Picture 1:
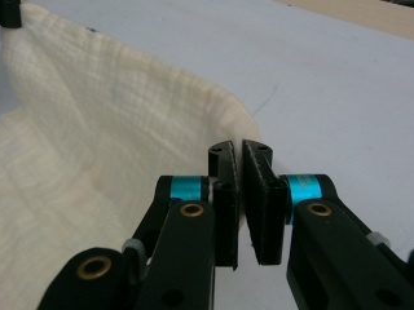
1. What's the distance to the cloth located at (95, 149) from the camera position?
9.0in.
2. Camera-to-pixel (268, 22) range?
11.7in.
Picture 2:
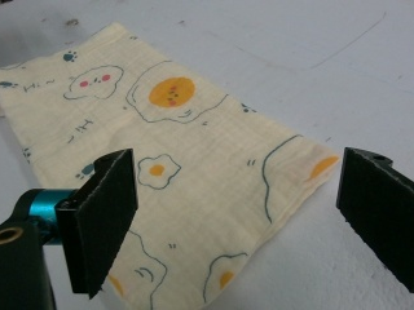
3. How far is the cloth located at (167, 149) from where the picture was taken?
8.0in.
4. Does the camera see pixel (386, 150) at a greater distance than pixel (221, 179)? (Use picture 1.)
Yes.
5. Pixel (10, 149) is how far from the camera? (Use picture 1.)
10.4in.
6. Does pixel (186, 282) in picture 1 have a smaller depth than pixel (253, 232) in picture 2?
Yes.
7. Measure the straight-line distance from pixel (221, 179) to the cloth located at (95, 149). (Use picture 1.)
6.8in.
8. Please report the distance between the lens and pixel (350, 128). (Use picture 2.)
7.4in.
